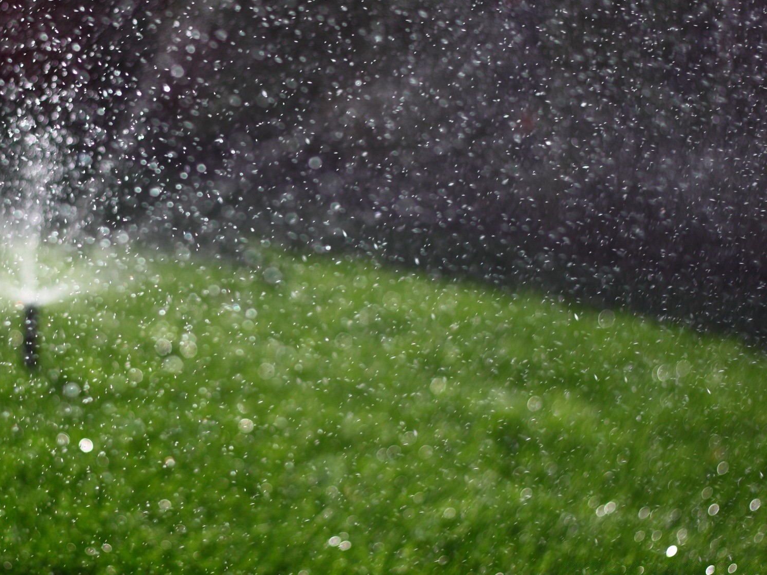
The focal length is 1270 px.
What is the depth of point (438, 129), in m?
2.24
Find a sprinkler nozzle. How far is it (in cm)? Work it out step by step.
Location: (30, 336)
Endpoints: (30, 368), (31, 304)
Span in the image = √((31 - 30)² + (368 - 304)²) = 64 px
Physical span ≈ 8.5 cm
Distance from the camera = focal length × physical span / span in the image = 1270 × 8.5 / 64 = 168.7 cm
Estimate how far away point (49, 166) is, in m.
1.96
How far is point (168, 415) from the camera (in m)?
1.62
